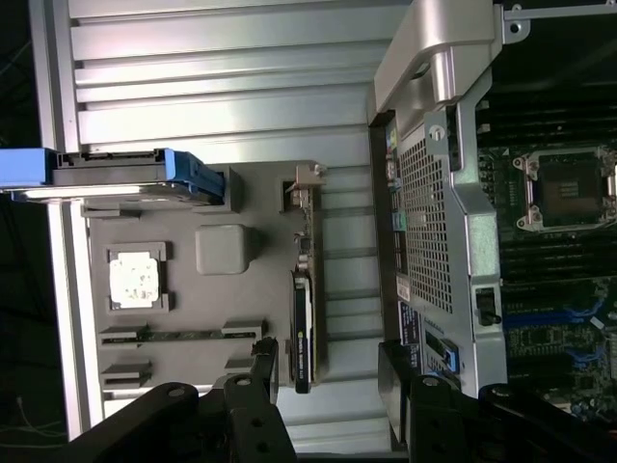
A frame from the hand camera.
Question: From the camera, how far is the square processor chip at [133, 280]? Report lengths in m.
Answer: 0.340

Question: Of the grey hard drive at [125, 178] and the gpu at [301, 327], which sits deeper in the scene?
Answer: gpu

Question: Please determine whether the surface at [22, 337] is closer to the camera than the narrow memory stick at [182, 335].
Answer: No

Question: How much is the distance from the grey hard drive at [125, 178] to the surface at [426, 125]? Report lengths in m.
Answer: 0.168

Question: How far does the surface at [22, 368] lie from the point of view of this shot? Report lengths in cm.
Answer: 120.1

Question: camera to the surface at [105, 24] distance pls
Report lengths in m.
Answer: 0.360

